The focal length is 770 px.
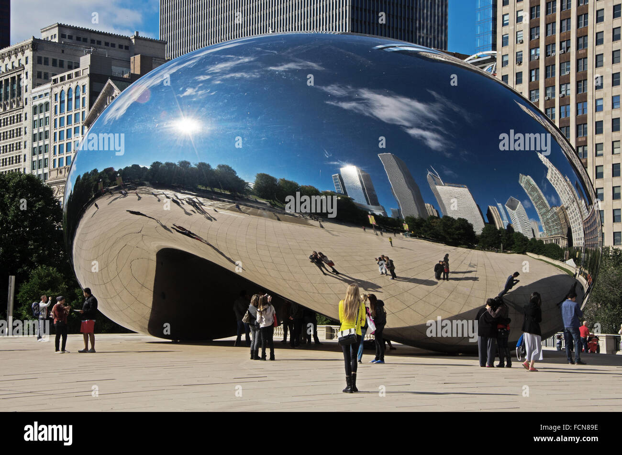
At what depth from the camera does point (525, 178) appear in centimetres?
1417

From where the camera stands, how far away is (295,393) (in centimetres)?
1019

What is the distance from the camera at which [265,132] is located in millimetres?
14281

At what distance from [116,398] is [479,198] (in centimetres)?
736

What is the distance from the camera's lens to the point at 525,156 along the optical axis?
1442 centimetres

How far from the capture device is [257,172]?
14141 mm

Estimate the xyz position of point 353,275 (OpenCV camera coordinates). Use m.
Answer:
(0.78, 0.88, 14.12)

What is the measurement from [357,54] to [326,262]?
421cm

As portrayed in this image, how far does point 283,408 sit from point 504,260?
6.68 metres

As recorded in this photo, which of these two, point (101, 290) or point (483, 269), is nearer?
point (483, 269)

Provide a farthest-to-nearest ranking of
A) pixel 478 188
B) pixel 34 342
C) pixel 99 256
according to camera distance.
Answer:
pixel 34 342 > pixel 99 256 > pixel 478 188

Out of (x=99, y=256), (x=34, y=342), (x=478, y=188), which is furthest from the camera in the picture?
(x=34, y=342)

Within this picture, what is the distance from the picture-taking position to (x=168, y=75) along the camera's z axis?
1608 cm

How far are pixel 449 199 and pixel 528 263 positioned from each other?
201 cm

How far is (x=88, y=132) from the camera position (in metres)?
17.0

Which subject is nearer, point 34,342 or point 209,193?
point 209,193

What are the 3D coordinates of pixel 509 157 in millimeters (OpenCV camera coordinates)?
(3669, -1298, 14227)

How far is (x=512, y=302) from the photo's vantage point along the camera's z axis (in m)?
14.7

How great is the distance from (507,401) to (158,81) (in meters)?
10.0

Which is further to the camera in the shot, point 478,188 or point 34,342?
point 34,342

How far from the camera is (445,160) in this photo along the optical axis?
1382 centimetres

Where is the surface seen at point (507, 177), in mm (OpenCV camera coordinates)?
(3580, -913, 14016)

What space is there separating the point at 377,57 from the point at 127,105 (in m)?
5.32
